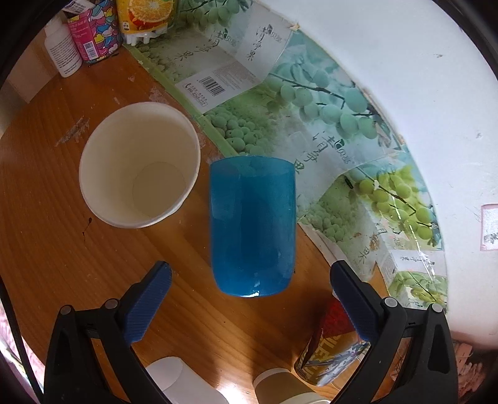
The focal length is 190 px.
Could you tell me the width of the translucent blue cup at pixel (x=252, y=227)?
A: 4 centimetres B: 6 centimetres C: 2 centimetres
B: 6 centimetres
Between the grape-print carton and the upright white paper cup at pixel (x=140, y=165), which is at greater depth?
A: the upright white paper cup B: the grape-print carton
B: the grape-print carton
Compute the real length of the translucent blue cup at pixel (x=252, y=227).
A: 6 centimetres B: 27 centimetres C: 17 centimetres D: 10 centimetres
D: 10 centimetres
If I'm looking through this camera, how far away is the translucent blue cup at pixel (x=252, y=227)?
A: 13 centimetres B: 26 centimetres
A: 13 centimetres
